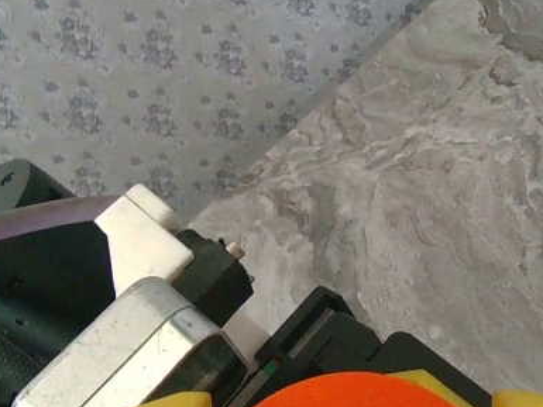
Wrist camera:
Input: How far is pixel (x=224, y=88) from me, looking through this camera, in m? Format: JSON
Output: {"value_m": 0.715}
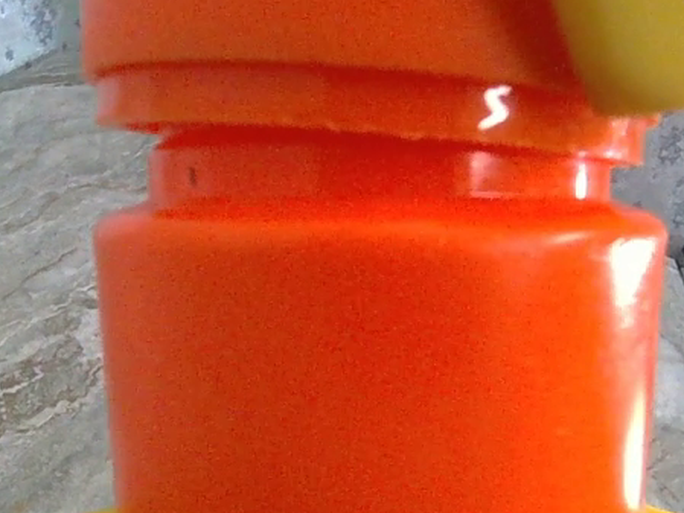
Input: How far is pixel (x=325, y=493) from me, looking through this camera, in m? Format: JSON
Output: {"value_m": 0.047}
